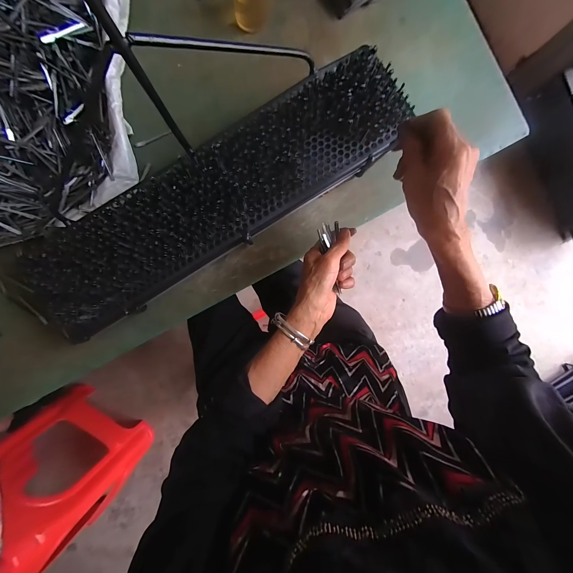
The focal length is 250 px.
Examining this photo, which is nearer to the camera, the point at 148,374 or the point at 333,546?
the point at 333,546

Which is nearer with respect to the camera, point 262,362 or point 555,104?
point 262,362

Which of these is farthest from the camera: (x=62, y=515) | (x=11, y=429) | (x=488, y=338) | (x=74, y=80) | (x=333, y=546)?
(x=11, y=429)

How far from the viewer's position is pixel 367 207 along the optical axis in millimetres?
430

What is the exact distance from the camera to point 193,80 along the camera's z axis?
420 millimetres

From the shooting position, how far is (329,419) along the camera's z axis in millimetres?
290

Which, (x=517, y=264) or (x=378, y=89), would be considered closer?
(x=378, y=89)

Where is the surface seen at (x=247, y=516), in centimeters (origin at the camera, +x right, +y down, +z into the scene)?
(-3.5, 20.7, 22.2)

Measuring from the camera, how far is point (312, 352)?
0.426 metres

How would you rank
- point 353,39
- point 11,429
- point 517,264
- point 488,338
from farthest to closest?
point 517,264
point 11,429
point 353,39
point 488,338

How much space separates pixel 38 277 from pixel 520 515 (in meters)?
0.557

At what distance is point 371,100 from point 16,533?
3.924 feet

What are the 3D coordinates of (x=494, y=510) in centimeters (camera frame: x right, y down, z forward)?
(13.7, 14.7, 16.2)

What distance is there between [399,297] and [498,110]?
28.20 inches

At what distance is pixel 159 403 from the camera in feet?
3.444

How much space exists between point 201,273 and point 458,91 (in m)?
0.561

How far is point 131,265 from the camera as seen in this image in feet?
1.149

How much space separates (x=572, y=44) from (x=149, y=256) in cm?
146.8

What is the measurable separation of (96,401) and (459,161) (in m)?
1.325

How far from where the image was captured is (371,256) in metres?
1.063

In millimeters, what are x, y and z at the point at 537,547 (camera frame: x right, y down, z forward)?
(144, 149, 141)

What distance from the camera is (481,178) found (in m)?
1.058

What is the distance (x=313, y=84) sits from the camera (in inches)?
13.61
